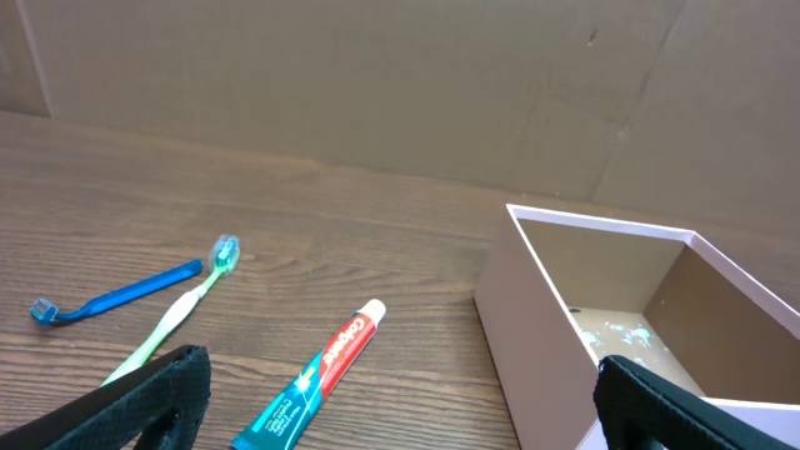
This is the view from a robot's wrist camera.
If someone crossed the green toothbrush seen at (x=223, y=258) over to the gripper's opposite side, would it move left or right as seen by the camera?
Right.
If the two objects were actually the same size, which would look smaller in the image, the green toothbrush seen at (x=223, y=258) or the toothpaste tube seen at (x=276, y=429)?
The green toothbrush.
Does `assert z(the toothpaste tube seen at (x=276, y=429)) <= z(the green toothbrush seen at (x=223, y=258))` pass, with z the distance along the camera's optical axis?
Yes.
